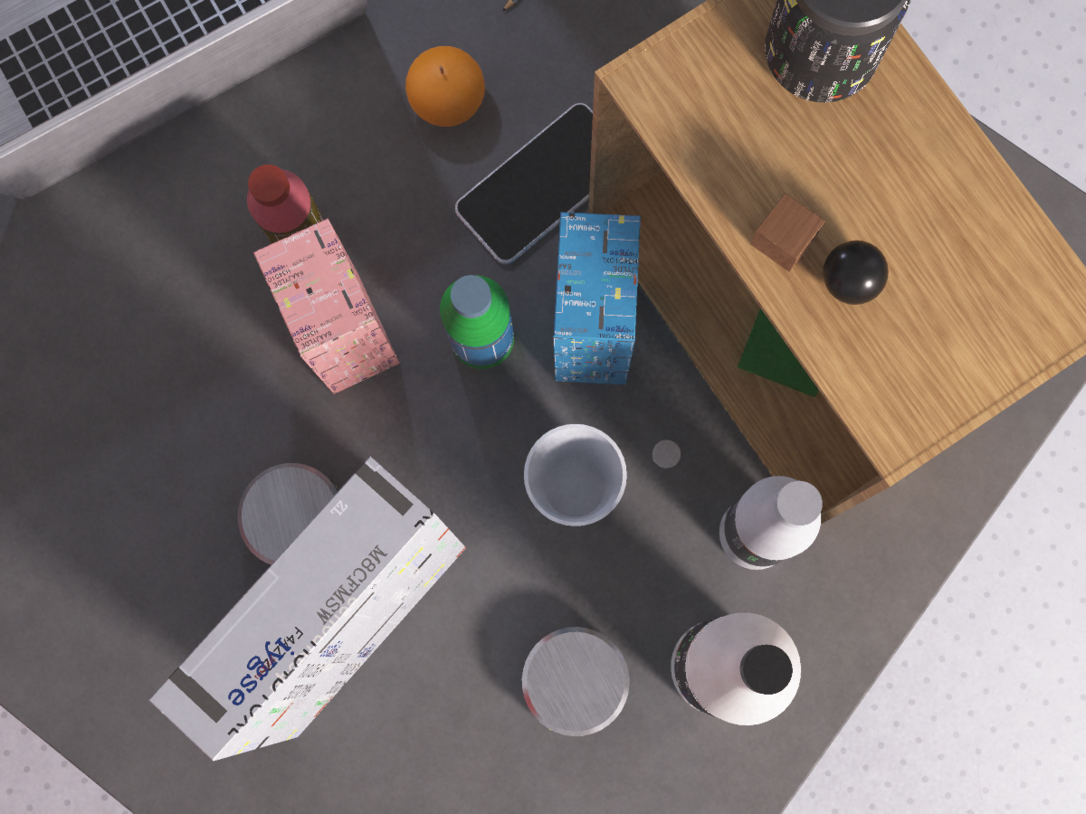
From this vantage point, how far off is the box at column 326, row 307, in cm? 107.2 cm
depth check: the surface at column 944, row 266 beyond the coin at column 666, row 454? Answer yes or no. no
Can you tell how much farther the camera is from the surface at column 1040, row 192 than from the surface at column 980, row 272, in cm? 32.4 cm
